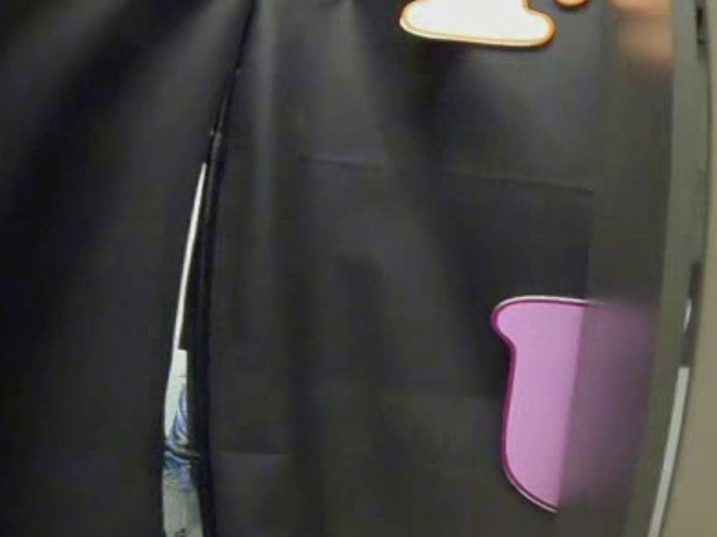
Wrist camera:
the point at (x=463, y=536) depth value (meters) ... 0.639
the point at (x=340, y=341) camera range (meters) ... 0.675
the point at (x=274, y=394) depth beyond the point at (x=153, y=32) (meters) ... 0.109
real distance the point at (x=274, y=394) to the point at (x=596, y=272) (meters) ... 0.383
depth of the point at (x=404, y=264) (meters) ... 0.672
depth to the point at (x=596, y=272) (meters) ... 0.510
